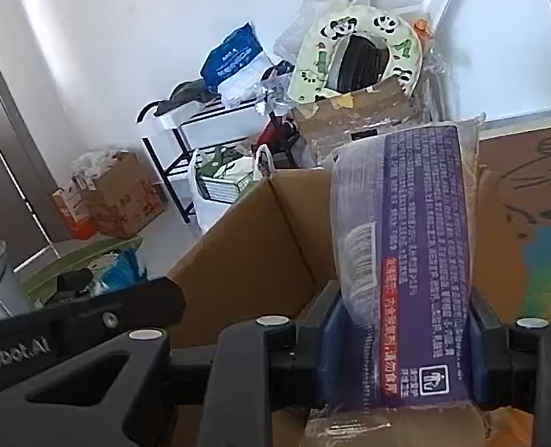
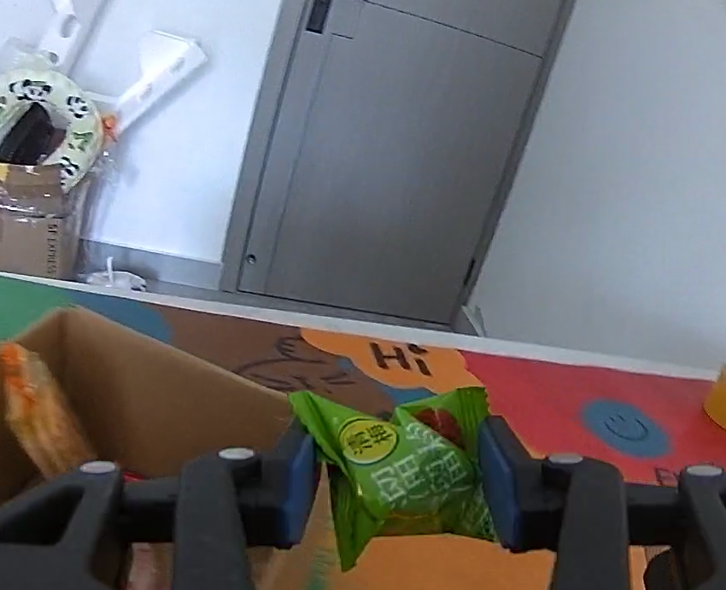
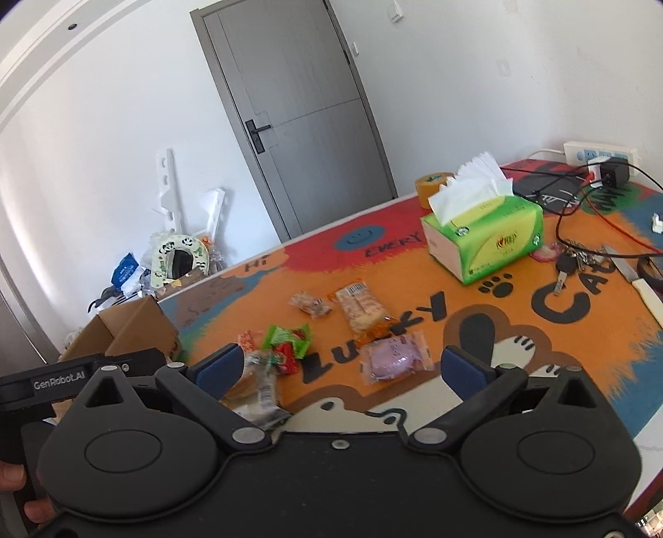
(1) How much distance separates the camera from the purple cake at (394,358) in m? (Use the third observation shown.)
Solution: Roughly 0.25 m
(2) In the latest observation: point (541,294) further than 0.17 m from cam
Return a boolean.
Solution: True
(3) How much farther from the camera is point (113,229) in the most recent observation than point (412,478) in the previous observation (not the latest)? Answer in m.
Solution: 1.64 m
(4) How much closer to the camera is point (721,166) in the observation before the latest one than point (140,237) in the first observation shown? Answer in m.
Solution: 1.41 m
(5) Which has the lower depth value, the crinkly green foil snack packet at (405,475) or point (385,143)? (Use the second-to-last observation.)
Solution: The crinkly green foil snack packet at (405,475)
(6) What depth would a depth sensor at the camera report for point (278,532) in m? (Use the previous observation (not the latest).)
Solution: Roughly 0.10 m
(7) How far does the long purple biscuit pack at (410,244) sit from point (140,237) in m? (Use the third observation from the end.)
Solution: Roughly 2.50 m
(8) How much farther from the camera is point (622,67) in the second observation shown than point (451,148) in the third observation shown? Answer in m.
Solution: 0.40 m
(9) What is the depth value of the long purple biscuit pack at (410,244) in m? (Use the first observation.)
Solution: Roughly 0.13 m
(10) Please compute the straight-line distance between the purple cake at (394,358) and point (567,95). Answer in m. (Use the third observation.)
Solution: Roughly 0.70 m
